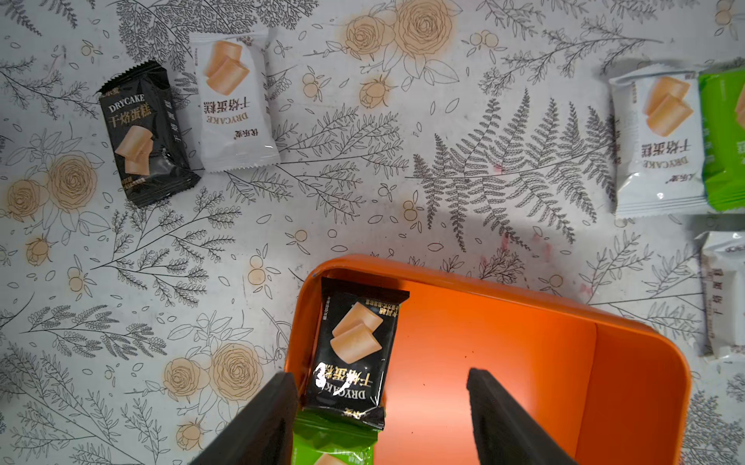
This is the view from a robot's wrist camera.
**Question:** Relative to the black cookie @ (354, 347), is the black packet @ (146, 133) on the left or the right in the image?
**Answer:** Left.

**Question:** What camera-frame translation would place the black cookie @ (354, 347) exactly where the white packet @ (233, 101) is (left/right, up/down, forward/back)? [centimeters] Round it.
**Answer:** 8 cm left, then 14 cm up, then 2 cm forward.

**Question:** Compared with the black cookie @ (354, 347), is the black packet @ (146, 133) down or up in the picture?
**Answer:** Up.

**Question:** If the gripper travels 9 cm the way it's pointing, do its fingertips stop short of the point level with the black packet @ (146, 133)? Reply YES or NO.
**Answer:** YES.

